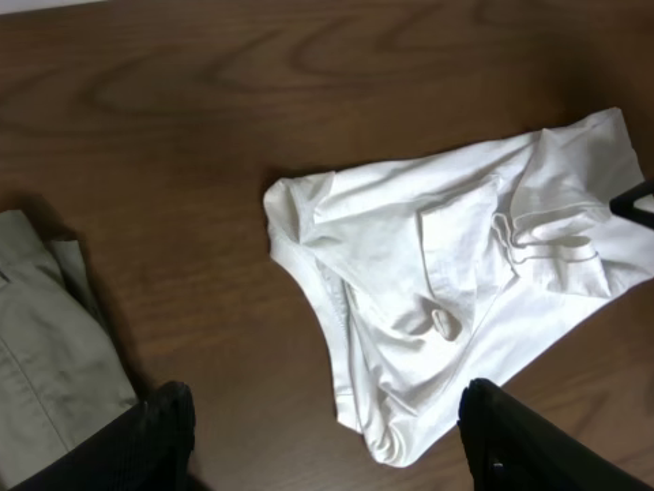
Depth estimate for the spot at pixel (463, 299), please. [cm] I'd estimate 41.2 centimeters.
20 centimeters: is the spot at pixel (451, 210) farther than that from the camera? yep
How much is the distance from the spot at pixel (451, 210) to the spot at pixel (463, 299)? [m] About 0.085 meters, straight-line.
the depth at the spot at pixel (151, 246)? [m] The spot at pixel (151, 246) sits about 0.383 meters away.
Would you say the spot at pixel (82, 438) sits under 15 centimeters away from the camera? nope
